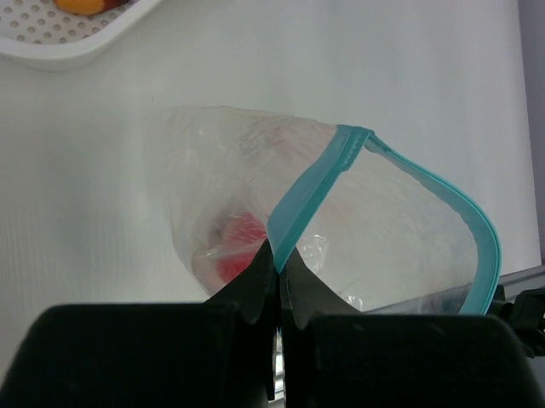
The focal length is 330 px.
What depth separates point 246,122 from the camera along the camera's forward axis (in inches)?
15.09

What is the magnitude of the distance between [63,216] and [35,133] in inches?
3.07

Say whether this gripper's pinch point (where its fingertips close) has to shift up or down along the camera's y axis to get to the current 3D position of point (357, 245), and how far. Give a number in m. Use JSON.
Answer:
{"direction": "down", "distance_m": 0.031}

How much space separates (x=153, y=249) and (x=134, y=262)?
0.021 meters

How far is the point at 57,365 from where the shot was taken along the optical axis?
31mm

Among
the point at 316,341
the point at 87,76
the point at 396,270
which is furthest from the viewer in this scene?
the point at 396,270

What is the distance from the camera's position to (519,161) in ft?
2.172

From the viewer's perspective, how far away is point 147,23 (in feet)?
1.136

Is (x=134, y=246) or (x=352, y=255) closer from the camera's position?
(x=134, y=246)

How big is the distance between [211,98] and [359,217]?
0.222 meters

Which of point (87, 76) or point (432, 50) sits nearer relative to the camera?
point (87, 76)

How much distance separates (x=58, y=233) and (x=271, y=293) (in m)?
0.292

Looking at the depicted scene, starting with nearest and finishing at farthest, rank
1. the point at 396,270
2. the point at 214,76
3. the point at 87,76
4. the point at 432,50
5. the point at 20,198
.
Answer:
the point at 20,198
the point at 87,76
the point at 214,76
the point at 396,270
the point at 432,50

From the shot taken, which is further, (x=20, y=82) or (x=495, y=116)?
(x=495, y=116)

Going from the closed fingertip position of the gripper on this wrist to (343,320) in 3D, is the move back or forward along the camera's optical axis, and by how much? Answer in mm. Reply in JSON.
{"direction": "back", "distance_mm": 116}

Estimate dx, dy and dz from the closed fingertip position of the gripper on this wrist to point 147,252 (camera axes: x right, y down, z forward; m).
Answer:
(-0.132, 0.030, 0.187)

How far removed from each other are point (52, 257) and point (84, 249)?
0.026 metres

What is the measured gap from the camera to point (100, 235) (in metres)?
0.317

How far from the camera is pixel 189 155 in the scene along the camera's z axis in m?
0.357

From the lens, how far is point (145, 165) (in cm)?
33.8

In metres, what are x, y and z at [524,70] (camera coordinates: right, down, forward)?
(0.529, -0.286, 0.704)

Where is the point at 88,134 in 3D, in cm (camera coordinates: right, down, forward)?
(-18.0, -6.7, 31.6)

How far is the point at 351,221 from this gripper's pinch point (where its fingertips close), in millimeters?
264

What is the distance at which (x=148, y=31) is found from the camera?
346mm

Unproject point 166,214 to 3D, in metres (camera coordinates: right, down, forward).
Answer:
(-0.115, 0.011, 0.346)

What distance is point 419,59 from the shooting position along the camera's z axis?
536 millimetres

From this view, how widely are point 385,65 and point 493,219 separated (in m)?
0.353
